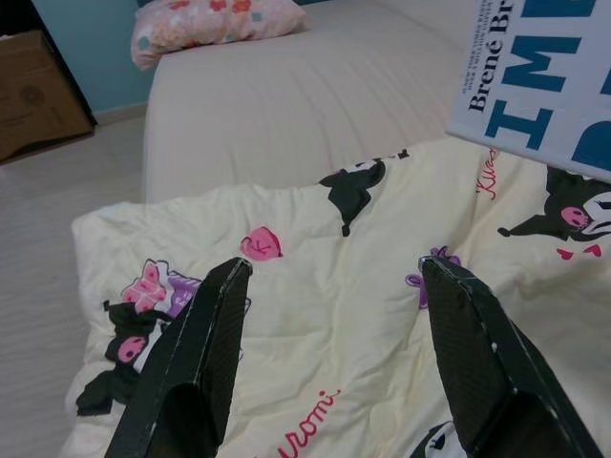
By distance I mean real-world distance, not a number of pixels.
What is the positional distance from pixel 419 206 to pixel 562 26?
0.40 metres

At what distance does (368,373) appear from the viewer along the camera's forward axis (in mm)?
440

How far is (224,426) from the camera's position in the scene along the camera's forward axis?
0.08 m

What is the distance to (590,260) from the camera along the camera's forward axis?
514mm

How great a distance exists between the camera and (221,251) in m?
0.57

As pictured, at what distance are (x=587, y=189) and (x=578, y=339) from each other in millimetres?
284

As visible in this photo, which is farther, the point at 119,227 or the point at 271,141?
the point at 271,141

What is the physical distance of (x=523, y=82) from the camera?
25.1 centimetres

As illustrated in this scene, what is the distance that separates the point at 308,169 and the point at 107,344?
445mm

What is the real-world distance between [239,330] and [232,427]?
36.9cm

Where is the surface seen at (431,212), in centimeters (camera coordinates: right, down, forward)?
(18.8, -2.4, 60.2)

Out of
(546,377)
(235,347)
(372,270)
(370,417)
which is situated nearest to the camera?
(546,377)

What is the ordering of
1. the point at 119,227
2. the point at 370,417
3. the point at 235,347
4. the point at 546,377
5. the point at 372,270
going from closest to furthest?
the point at 546,377
the point at 235,347
the point at 370,417
the point at 372,270
the point at 119,227

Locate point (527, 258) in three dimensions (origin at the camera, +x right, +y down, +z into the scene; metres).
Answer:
(0.297, 0.041, 0.528)

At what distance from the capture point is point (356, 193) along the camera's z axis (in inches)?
25.66

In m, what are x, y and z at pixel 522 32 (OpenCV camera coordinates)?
(0.135, -0.123, 0.245)

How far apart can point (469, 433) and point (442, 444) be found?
354 millimetres

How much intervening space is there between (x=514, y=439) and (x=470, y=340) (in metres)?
0.02

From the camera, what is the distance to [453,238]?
57.4 centimetres

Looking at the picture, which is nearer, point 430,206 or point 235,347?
point 235,347

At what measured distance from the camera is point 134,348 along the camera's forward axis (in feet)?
1.60

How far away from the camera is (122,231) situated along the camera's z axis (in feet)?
2.04

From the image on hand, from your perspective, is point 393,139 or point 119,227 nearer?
point 119,227
